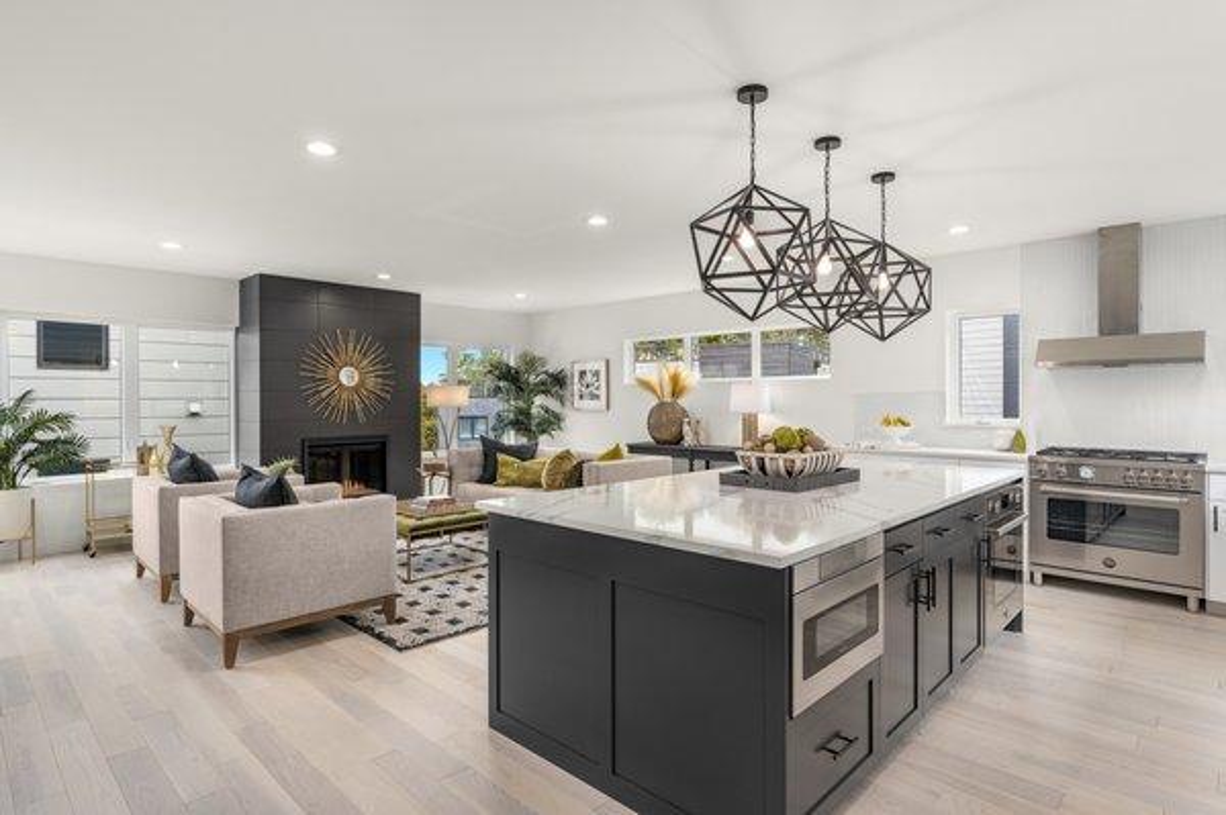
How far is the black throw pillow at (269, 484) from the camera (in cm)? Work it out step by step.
Endpoints: (232, 497), (297, 497)
Actual size ≈ 34.4 cm
Apparent size = 297 - 232 = 65 px
Focal length ≈ 670 px
Depth = focal length × actual size / apparent size = 670 × 34.4 / 65 = 354.6 cm
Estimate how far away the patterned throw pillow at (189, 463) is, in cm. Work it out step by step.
Endpoints: (167, 472), (216, 473)
Actual size ≈ 33.9 cm
Apparent size = √((216 - 167)² + (473 - 472)²) = 49 px
Depth = focal length × actual size / apparent size = 670 × 33.9 / 49 = 463.5 cm
